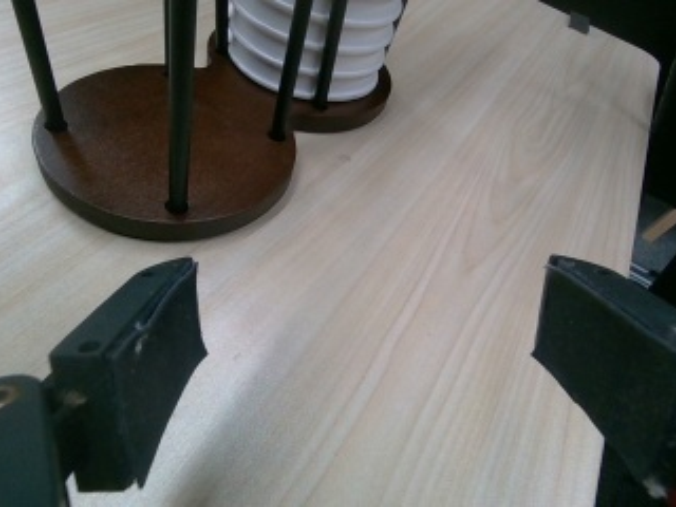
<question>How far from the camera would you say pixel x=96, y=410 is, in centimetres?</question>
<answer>6.4 cm</answer>
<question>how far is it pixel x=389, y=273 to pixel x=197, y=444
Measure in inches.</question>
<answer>3.9 in</answer>
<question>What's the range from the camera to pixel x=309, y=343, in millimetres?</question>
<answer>161 mm</answer>
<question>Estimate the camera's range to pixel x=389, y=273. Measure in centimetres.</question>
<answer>19.1 cm</answer>
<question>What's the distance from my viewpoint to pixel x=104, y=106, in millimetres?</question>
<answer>193 mm</answer>
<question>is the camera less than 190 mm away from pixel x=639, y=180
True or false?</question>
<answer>False</answer>
